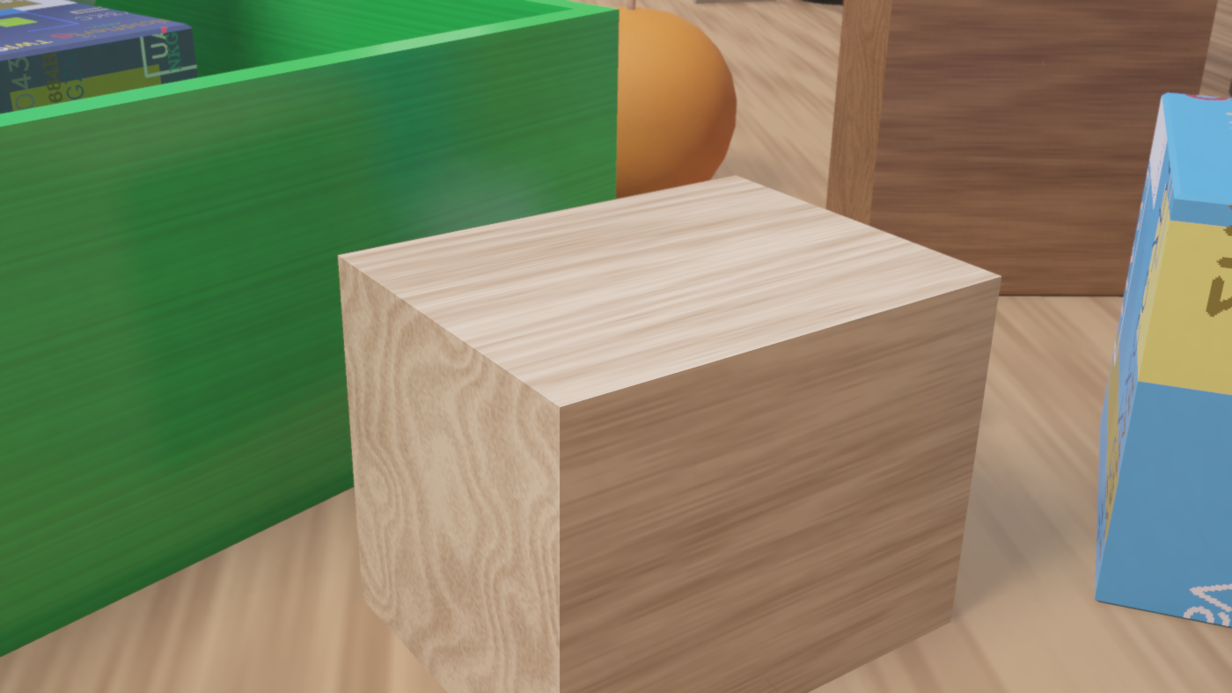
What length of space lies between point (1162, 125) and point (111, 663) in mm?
187

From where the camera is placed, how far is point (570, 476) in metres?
0.144

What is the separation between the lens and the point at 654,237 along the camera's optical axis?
0.190m

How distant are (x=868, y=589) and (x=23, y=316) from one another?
0.398ft

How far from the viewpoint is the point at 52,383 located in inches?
7.22

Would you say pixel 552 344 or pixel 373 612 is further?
pixel 373 612

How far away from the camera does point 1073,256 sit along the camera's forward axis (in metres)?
0.319

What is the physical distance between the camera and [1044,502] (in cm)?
23.4

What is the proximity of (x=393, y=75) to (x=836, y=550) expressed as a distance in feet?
0.343

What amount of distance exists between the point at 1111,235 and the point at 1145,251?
0.108 m

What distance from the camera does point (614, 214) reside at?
19.9 centimetres

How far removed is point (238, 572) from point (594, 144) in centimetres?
10.6

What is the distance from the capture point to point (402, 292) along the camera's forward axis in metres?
0.169

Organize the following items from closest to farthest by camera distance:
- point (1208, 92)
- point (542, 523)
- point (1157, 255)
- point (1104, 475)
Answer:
point (542, 523), point (1157, 255), point (1104, 475), point (1208, 92)

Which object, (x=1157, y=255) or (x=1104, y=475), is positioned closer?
(x=1157, y=255)

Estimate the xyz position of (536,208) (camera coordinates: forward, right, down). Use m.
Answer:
(0.252, -0.015, -0.026)

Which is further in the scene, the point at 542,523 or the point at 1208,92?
the point at 1208,92

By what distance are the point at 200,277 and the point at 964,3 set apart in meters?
0.182

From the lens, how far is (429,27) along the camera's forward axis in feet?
0.923

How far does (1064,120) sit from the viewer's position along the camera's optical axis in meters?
0.306

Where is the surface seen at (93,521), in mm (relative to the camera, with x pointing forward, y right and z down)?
(195, -77, 26)

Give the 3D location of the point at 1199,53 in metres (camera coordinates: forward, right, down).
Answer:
(0.300, 0.132, -0.067)

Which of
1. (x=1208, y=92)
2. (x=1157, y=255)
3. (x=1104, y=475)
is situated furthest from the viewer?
(x=1208, y=92)
